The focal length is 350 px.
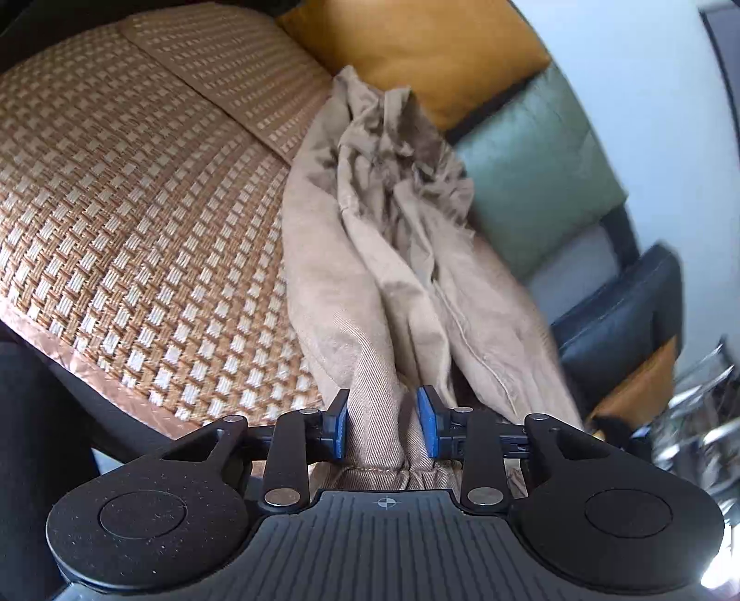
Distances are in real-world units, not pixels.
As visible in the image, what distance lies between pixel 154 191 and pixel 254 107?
171 mm

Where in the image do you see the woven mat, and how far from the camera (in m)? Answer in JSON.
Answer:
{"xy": [139, 222], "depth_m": 0.171}

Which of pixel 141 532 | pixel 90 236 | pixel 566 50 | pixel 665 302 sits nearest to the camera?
pixel 141 532

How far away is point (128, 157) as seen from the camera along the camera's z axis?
17.2 centimetres

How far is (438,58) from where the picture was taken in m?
0.484

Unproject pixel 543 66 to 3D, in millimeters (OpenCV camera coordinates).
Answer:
(334, -505, 514)

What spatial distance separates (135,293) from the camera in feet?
0.525

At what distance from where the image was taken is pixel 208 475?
0.201 feet

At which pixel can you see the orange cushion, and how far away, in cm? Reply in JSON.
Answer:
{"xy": [416, 51], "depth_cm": 47.7}

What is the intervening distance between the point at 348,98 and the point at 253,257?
0.995 ft

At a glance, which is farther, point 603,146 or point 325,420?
point 603,146

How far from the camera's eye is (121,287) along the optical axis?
0.504ft

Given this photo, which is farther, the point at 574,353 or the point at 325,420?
the point at 574,353

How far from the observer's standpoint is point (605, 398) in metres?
0.915

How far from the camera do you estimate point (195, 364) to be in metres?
0.179

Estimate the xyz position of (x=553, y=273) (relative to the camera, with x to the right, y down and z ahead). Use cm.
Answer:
(53.1, -11.7, 96.1)

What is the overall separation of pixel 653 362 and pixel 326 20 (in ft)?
4.120

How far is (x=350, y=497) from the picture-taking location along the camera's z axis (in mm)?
60

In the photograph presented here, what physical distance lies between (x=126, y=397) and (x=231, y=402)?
0.065 m

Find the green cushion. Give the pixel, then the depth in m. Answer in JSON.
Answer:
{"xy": [532, 171], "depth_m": 0.624}
